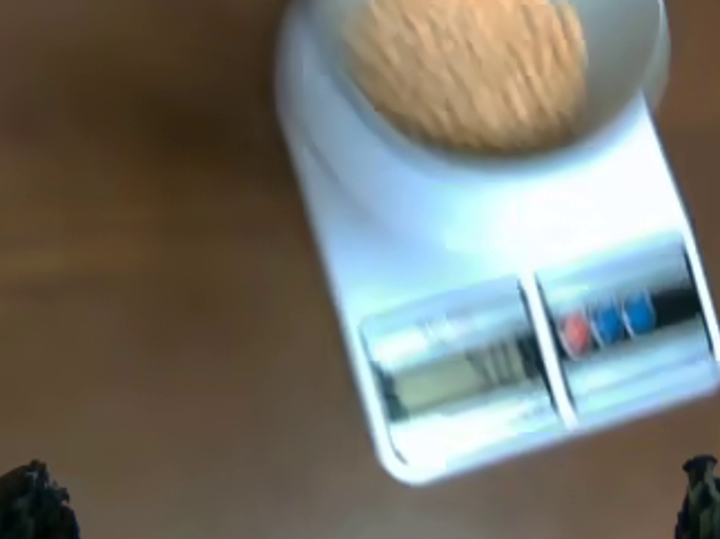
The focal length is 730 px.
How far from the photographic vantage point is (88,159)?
0.998 feet

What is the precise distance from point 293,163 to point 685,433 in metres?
0.20

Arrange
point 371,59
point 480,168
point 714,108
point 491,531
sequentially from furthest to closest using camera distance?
point 714,108 → point 491,531 → point 371,59 → point 480,168

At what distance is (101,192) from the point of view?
0.30 metres

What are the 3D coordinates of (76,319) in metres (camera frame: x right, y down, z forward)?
(-0.113, 0.020, 0.292)

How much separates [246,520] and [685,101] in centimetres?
27.2

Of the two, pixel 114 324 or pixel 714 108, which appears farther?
pixel 714 108

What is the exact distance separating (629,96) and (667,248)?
0.08 m

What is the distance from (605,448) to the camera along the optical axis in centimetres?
30.3

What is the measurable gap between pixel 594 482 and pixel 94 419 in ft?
0.67

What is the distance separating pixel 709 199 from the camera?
0.33 m

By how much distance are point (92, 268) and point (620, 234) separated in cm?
21.7

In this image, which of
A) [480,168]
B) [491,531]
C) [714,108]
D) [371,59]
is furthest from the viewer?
[714,108]

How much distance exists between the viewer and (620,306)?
29.5 cm

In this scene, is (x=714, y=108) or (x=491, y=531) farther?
(x=714, y=108)

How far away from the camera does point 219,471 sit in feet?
0.94

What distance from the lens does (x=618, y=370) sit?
0.962 ft

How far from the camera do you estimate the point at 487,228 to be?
0.932ft

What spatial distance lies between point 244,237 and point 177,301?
0.04 metres

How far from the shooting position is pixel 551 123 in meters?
0.28

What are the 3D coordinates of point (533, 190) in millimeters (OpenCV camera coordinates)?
(71, -32, 294)

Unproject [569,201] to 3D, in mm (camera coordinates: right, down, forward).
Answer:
(87, -28, 297)
